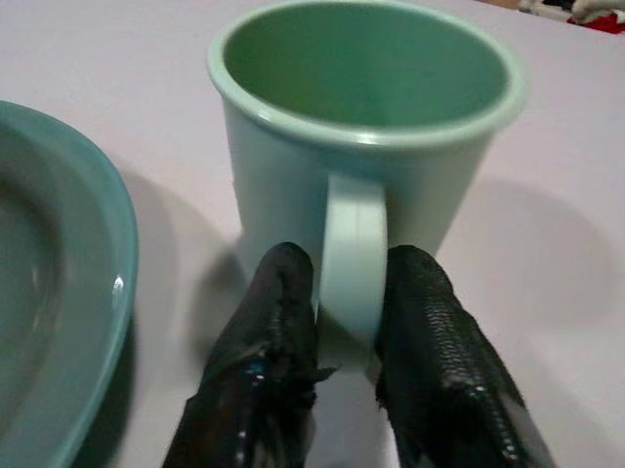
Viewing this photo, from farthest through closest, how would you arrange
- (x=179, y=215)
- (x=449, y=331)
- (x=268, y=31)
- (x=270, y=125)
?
1. (x=179, y=215)
2. (x=268, y=31)
3. (x=270, y=125)
4. (x=449, y=331)

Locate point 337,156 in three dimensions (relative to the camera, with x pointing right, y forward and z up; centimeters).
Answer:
(0.5, 8.4, 1.5)

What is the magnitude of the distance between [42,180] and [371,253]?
135mm

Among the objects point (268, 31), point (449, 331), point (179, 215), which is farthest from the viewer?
point (179, 215)

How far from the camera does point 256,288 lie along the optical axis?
73 millimetres

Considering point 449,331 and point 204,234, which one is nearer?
point 449,331

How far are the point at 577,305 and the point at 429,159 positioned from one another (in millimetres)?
113

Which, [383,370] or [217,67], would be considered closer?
[383,370]

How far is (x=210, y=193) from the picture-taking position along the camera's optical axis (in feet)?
0.592

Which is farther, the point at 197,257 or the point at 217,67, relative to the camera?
the point at 197,257

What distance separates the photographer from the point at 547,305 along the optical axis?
0.510 ft

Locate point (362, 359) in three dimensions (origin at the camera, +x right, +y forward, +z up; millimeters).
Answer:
(10, 80, -26)

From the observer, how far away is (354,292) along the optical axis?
0.074 metres

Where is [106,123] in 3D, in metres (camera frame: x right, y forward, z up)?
(-0.113, 0.217, 0.059)

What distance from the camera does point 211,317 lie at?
140 millimetres

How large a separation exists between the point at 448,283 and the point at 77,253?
4.72 inches

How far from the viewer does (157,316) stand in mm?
140

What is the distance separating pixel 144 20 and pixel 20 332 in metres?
0.274

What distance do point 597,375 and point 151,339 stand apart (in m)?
0.152

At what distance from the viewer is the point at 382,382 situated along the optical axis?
0.072 meters

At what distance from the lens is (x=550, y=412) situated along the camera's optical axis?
5.04 inches

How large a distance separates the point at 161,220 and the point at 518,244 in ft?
0.509

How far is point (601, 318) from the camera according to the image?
152mm
